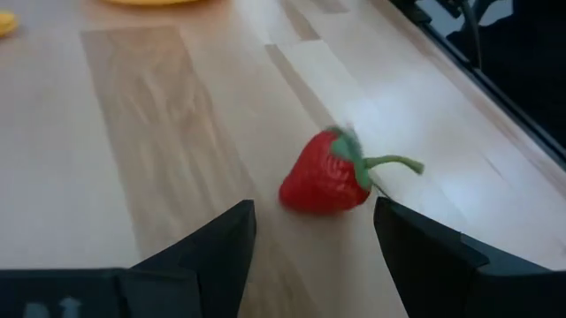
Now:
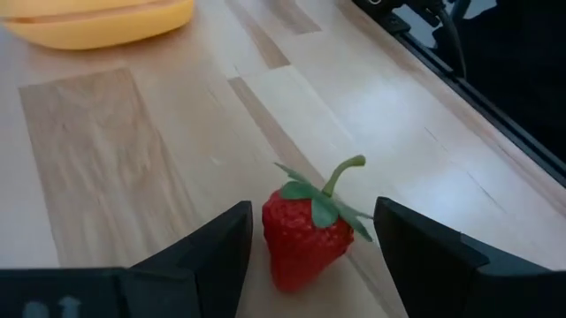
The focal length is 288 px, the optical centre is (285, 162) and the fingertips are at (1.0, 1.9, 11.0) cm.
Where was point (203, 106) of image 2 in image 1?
[242, 66]
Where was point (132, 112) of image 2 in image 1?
[178, 63]
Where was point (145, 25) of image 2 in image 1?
out of view
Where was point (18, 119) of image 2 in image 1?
[80, 58]
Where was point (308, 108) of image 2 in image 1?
[336, 78]
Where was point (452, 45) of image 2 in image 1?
[471, 36]
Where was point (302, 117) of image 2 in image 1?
[331, 85]
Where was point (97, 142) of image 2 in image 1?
[149, 84]
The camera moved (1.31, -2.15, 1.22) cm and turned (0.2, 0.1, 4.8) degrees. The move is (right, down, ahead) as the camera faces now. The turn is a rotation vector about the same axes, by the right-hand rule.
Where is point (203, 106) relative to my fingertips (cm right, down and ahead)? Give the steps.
In image 1: (242, 66)
Lens distortion: small
With the camera's turn undone = (242, 66) rotated by (-0.2, -0.1, -4.8) degrees = (234, 71)
Parallax in y = 71 - 106 = -35 px
Pixels from centre = 71 - 162 = -91 px
Depth = (focal length * move down - pixels from centre * move ahead) / parallax = (288 * (-2.15) - (-91) * 1.22) / (-35) = (-619.2 - (-111.02)) / (-35) = -508.18 / (-35) = 14.5 cm
Right of the camera = (x - centre x) * depth / focal length = (203 - 285) * 14.5 / 288 = -4.1 cm
Down from the camera = (y - centre y) * depth / focal length = (106 - 162) * 14.5 / 288 = -2.8 cm
From the fingertips = (right, down, depth) - fingertips = (-4.1, -2.8, 14.5) - (1.0, 1.9, 11.0) = (-5.1, -4.7, 3.5) cm
Would the fingertips close on that exact spot? no
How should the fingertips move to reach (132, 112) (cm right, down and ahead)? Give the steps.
In image 1: (178, 63)
Lens distortion: small
With the camera's turn undone = (178, 63) rotated by (-0.2, -0.1, -4.8) degrees = (170, 73)
Parallax in y = 73 - 112 = -39 px
Pixels from centre = 73 - 162 = -89 px
Depth = (focal length * move down - pixels from centre * move ahead) / parallax = (288 * (-2.15) - (-89) * 1.22) / (-39) = (-619.2 - (-108.58)) / (-39) = -510.62 / (-39) = 13.1 cm
Right of the camera = (x - centre x) * depth / focal length = (132 - 285) * 13.1 / 288 = -7.0 cm
Down from the camera = (y - centre y) * depth / focal length = (112 - 162) * 13.1 / 288 = -2.3 cm
From the fingertips = (right, down, depth) - fingertips = (-7.0, -2.3, 13.1) - (1.0, 1.9, 11.0) = (-8.0, -4.2, 2.1) cm
Would the fingertips close on that exact spot? no
